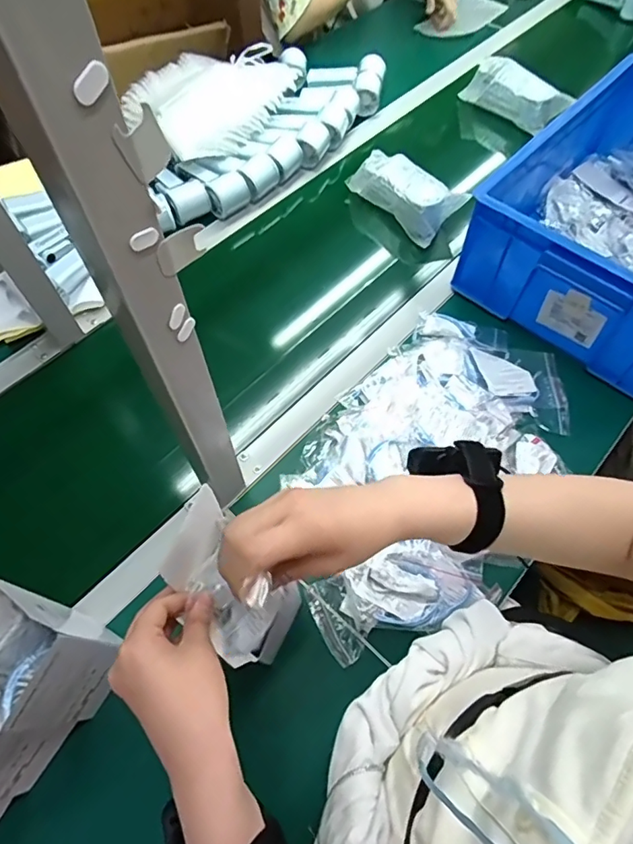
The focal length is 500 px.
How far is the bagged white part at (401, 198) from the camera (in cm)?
82.9
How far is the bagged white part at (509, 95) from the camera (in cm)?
96.8
